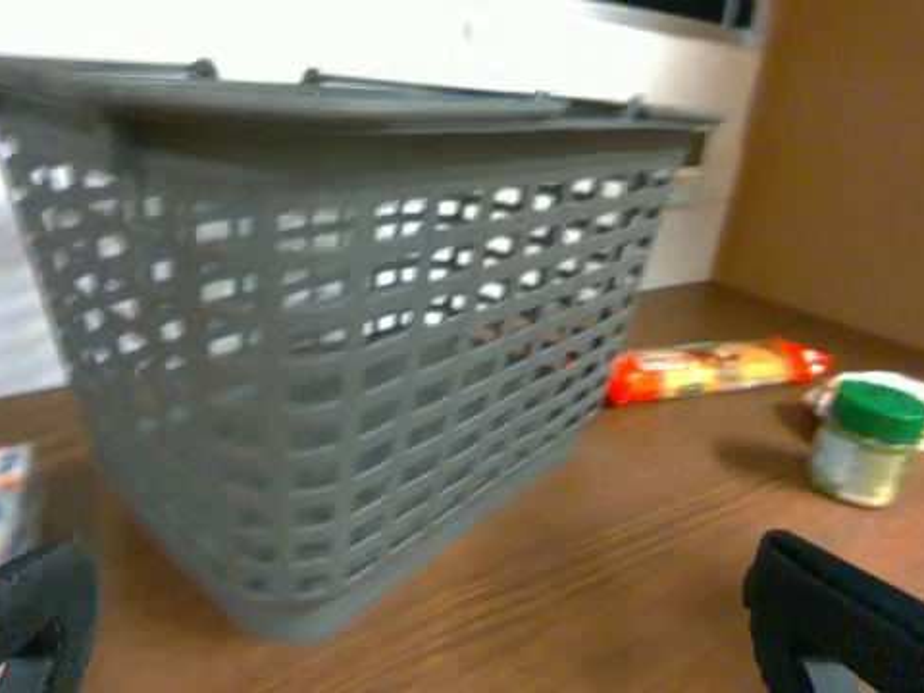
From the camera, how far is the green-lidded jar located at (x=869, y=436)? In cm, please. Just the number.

47.3

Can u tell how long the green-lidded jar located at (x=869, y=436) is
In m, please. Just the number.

0.096

